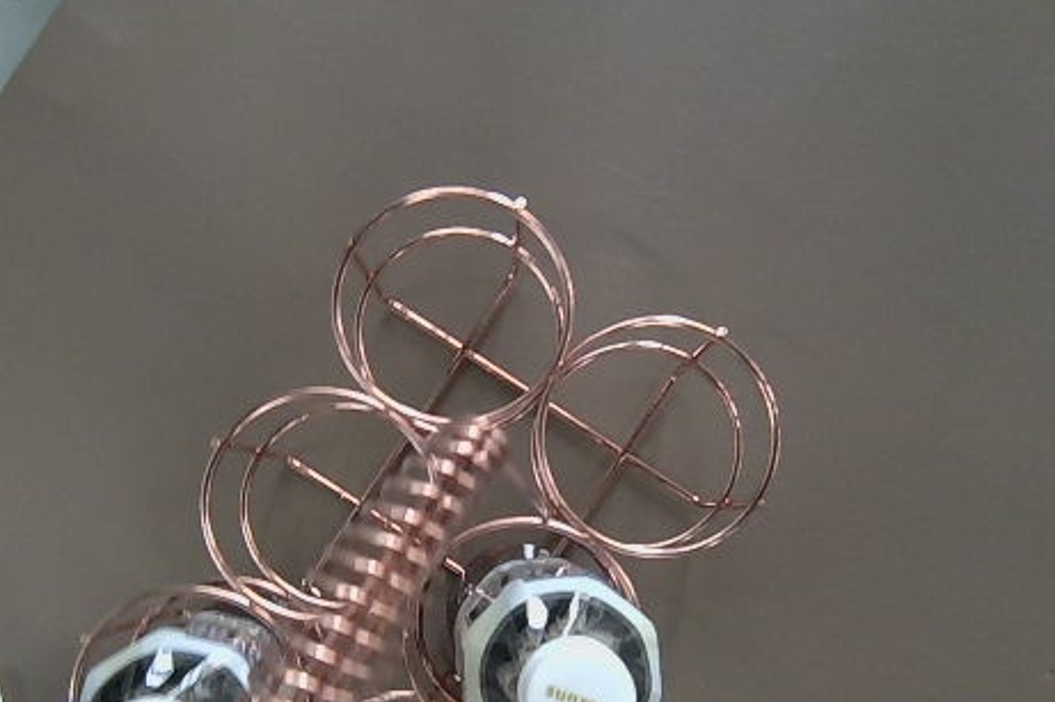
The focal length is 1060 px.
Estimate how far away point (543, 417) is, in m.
0.49
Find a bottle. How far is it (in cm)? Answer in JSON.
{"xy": [554, 652], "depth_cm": 28.6}
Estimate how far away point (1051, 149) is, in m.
0.49
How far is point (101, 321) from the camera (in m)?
0.50
